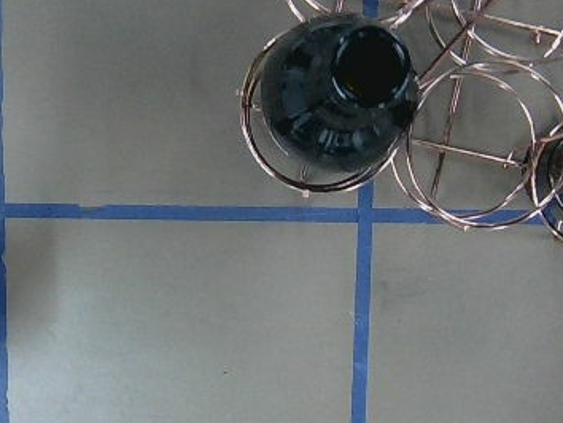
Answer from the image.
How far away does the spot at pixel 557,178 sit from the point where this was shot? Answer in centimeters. approx. 40.9 cm
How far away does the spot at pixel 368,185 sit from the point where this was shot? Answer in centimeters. approx. 48.8 cm
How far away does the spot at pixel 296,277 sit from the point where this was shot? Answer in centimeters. approx. 49.3 cm
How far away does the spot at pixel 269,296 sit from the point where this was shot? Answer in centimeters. approx. 49.4 cm
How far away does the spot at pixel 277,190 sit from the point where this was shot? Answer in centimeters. approx. 48.9 cm
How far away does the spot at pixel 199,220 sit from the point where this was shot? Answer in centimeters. approx. 49.0 cm
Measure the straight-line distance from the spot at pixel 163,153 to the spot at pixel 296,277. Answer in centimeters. approx. 12.1 cm
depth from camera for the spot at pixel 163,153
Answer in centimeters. approx. 48.7 cm
